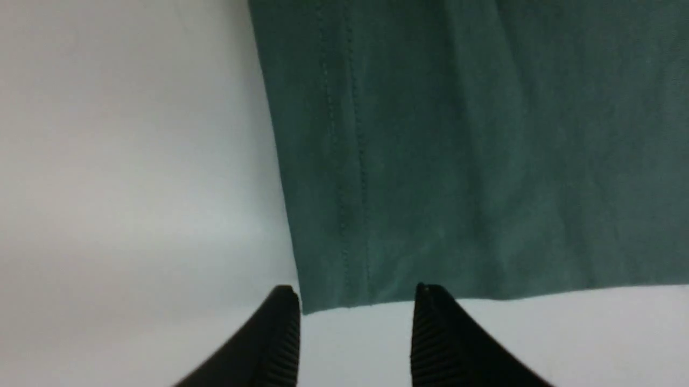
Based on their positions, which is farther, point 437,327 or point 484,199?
point 484,199

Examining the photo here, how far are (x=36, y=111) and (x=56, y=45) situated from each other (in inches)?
0.78

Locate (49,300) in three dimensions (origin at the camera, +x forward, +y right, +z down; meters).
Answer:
(0.158, -0.096, 0.033)

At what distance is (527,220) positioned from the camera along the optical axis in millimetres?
138

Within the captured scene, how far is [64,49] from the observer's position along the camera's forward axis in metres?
0.120

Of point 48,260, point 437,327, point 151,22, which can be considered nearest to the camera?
point 437,327

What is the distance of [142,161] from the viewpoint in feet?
0.436

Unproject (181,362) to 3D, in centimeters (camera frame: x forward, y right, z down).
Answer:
(16.9, -5.7, 5.6)

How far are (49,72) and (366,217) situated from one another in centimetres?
9.0

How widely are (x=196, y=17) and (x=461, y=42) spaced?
62 mm

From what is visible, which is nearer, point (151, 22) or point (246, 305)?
point (151, 22)

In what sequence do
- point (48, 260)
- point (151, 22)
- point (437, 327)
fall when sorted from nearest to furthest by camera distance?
point (437, 327) → point (151, 22) → point (48, 260)

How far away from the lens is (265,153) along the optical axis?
0.426ft

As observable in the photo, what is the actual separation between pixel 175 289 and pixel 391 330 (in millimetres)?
70

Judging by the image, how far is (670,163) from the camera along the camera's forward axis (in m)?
0.130

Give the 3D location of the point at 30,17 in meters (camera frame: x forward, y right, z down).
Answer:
(0.117, -0.076, -0.044)

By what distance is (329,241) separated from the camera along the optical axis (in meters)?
0.141

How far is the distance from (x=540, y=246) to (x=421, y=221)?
1.41 inches

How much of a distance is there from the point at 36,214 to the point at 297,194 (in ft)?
0.254

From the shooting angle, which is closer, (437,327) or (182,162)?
(437,327)

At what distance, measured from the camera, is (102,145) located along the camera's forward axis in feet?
0.431

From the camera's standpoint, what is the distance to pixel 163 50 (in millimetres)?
118

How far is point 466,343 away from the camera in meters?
0.087
